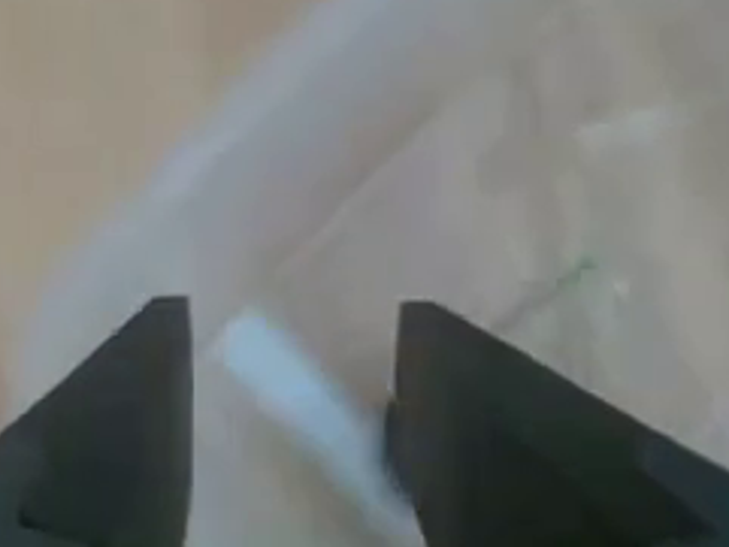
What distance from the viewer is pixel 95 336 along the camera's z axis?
216 millimetres

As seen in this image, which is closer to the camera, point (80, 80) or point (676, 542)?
point (676, 542)

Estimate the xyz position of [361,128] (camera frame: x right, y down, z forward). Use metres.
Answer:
(-0.001, -0.033, 0.225)

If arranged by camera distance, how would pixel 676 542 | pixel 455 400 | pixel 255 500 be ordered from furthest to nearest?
pixel 255 500 > pixel 455 400 > pixel 676 542

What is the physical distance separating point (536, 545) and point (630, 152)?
0.530 feet

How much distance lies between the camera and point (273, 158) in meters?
0.224

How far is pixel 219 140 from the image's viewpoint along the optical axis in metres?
0.224

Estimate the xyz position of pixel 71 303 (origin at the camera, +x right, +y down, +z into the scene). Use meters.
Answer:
(-0.067, 0.007, 0.217)

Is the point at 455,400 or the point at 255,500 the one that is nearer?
the point at 455,400

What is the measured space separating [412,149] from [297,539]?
88 mm

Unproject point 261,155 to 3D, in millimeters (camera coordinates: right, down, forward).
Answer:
(-24, -27, 224)

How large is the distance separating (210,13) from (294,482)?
0.109 m

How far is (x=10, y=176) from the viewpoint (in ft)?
0.725

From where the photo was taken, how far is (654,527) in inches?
2.62

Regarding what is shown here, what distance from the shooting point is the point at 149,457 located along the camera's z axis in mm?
80

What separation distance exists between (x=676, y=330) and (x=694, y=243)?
0.063 ft

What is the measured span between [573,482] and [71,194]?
0.173 meters

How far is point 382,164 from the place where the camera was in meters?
0.224

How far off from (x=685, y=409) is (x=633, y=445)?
0.148 meters

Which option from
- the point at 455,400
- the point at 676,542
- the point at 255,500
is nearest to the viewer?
the point at 676,542

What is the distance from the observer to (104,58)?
0.226 meters

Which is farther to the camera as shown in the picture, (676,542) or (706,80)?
(706,80)

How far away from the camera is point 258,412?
0.707 ft
